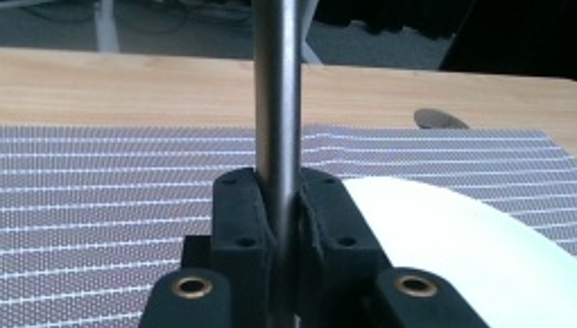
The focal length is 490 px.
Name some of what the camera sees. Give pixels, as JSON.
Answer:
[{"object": "metal utensil handle", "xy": [277, 57]}]

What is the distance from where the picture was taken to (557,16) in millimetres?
1269

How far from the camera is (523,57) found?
134.0 cm

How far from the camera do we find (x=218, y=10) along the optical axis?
1977 mm

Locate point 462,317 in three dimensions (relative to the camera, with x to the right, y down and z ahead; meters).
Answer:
(0.023, 0.020, 0.067)

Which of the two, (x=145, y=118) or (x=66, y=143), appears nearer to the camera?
(x=66, y=143)

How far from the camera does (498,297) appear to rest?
26.1 centimetres

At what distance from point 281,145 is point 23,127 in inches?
8.56

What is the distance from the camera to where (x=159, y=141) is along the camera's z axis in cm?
28.2

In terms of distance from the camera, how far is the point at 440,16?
2433 mm

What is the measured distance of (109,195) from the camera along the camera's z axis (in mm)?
238

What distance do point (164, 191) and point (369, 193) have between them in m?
0.112

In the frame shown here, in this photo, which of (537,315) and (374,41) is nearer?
(537,315)

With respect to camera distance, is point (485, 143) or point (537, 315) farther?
point (485, 143)

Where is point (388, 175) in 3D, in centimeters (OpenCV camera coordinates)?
(6.2, 0.8, 32.5)

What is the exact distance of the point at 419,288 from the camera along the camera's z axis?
0.075 metres

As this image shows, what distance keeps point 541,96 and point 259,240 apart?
1.639 ft

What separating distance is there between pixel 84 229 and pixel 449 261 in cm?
18.8
